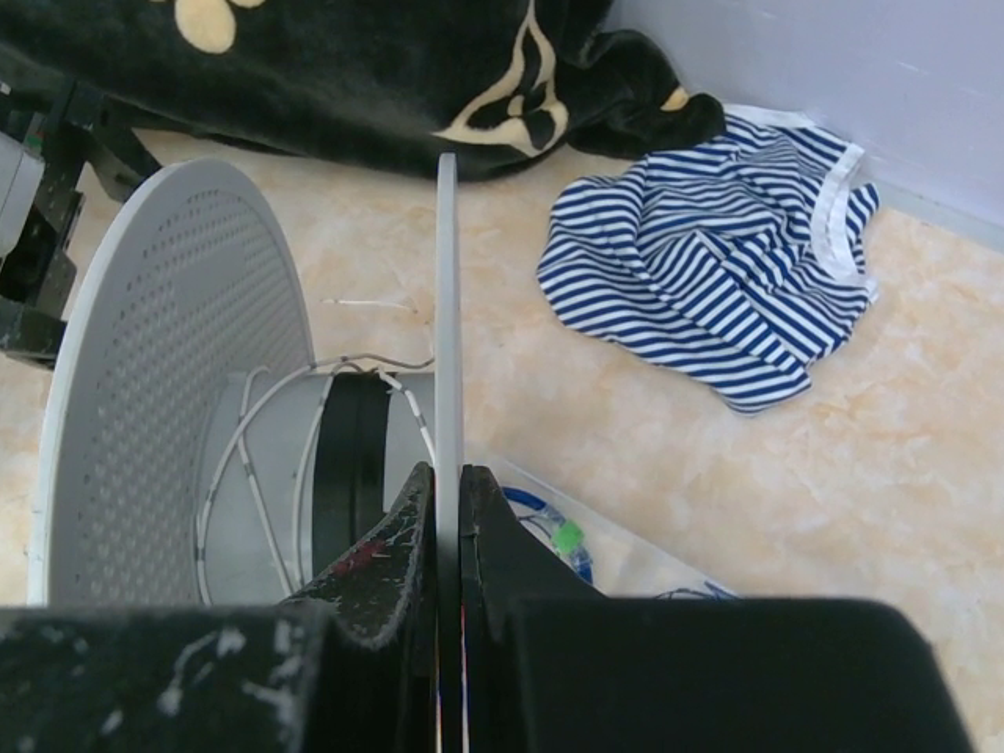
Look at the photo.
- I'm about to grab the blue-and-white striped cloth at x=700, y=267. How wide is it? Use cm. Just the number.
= 21.5
